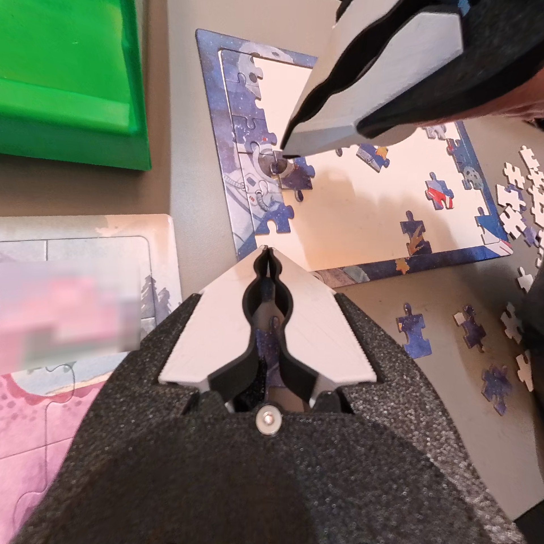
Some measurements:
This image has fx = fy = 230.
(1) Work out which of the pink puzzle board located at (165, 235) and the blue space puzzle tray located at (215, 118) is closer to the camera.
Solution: The pink puzzle board sits closer.
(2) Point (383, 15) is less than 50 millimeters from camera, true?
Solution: No
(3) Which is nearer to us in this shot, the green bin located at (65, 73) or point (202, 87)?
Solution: The green bin located at (65, 73).
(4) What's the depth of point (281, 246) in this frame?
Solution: It's about 161 millimeters away.
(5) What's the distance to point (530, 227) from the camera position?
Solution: 272 millimeters from the camera.
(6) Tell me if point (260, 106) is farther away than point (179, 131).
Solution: Yes
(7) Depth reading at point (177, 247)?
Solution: The depth is 138 millimeters.
